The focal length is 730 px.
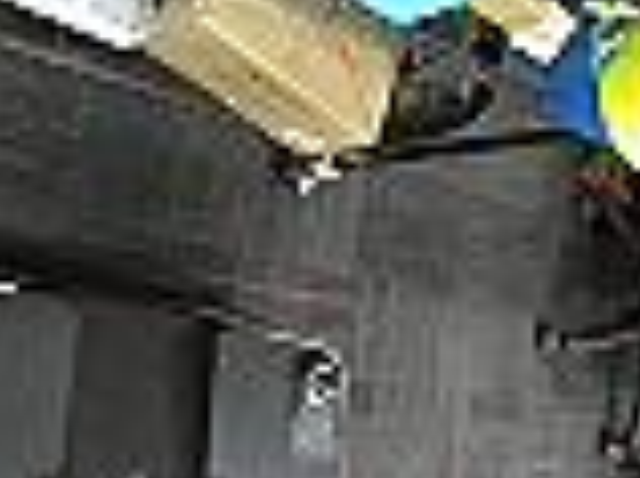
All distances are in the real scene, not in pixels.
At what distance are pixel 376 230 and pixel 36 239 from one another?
0.720 meters

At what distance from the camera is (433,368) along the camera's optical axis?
1639 mm

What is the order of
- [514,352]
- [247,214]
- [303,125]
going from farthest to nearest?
1. [514,352]
2. [247,214]
3. [303,125]

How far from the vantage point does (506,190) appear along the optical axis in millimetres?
1831

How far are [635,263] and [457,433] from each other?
728 mm

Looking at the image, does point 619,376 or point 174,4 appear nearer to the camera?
point 174,4

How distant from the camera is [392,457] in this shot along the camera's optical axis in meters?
1.546

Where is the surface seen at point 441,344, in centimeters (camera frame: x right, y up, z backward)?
(26.3, -23.1, -165.7)

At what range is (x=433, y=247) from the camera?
1.638 m

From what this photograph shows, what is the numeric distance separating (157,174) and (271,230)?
255 mm

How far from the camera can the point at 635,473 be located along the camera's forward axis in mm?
2248

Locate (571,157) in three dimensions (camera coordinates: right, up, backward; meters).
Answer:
(0.666, 0.220, -2.031)

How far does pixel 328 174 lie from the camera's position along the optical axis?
1316 mm

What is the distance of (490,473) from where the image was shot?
1768 millimetres

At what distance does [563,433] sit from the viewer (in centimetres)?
198.8

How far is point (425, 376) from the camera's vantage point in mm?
1616

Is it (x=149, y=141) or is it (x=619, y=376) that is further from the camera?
(x=619, y=376)

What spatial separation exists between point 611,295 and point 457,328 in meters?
0.706

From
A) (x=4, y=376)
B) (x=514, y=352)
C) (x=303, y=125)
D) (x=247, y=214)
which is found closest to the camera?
(x=4, y=376)

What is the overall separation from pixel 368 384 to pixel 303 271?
11.41 inches

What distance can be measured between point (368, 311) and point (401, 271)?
0.126 meters

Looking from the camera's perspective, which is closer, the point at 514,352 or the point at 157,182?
the point at 157,182

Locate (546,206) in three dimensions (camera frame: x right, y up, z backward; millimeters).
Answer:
(580, 86, -1958)
